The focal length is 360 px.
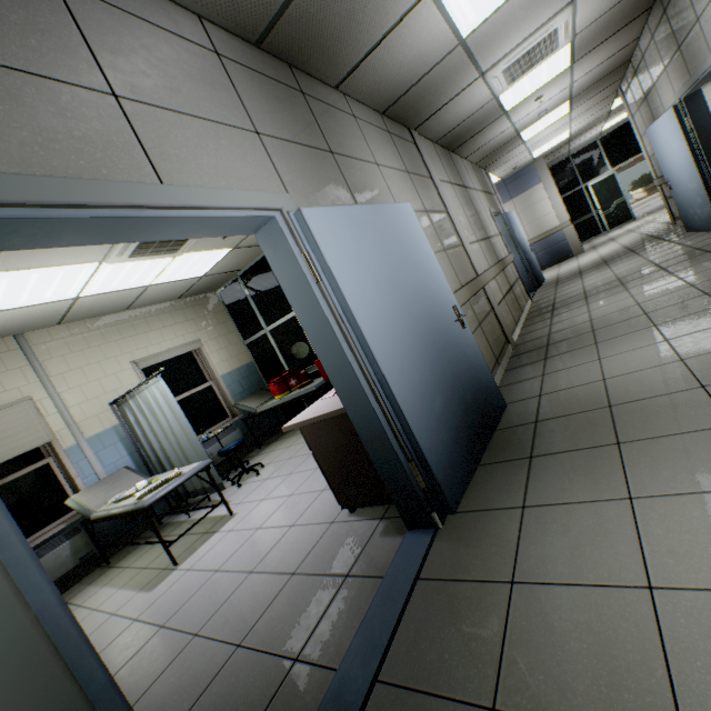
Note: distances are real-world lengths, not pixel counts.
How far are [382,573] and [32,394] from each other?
537cm

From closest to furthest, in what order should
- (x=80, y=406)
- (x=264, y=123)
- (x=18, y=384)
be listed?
1. (x=264, y=123)
2. (x=18, y=384)
3. (x=80, y=406)

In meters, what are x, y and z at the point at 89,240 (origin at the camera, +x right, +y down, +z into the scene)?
(-0.99, -0.43, 1.33)

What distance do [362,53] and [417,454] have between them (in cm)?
322

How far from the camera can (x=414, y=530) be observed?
2205mm

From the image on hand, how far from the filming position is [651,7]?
4.80 m

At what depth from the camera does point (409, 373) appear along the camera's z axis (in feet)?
7.47

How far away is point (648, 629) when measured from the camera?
46.4 inches

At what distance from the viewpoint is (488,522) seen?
78.9 inches

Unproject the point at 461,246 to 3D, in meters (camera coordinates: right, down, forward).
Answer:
(1.44, -1.48, 4.82)

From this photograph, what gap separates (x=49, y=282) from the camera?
400 centimetres

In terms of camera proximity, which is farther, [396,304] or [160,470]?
[160,470]

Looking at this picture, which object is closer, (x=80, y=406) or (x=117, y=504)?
(x=117, y=504)

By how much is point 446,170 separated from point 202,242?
12.8 ft

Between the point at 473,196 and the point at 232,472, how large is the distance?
22.0 ft

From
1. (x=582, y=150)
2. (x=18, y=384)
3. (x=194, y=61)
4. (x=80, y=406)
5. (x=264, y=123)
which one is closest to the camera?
(x=194, y=61)

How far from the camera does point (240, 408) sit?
6742 mm

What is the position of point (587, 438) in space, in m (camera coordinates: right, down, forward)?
(1.50, 0.53, 2.29)

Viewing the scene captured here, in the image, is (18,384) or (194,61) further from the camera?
(18,384)

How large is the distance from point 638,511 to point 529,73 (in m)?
5.75

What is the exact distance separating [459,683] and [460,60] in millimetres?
5019

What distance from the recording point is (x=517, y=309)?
6.32 meters

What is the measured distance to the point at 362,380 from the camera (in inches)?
81.6
